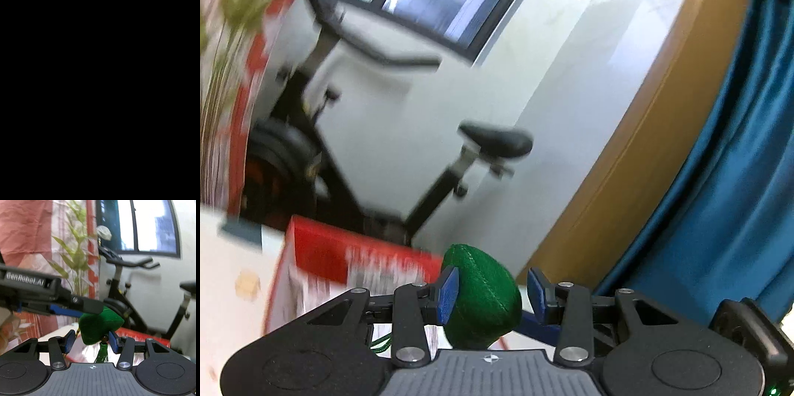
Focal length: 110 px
<question>Depth estimate for pixel (105, 211), please. Spell it out.</question>
<answer>one hundred twenty-eight centimetres</answer>
<question>does the camera sit more than 200 centimetres from the plant at (74, 263)</question>
<answer>no</answer>
<question>How far back from the lens is the red-and-white cloth at (14, 230)? Spell it out.</question>
<answer>thirty-two centimetres</answer>
<question>What's the camera depth reading for the exercise bike at (116, 290)? Spell it out.</question>
<answer>ninety-three centimetres</answer>
<question>Work out how far pixel (78, 301) is from the camera's viewpoint. Spell it out.</question>
<answer>ten centimetres</answer>
<question>Work out how far pixel (72, 211) is from the camera's viewpoint. Spell it out.</question>
<answer>fifty-five centimetres</answer>
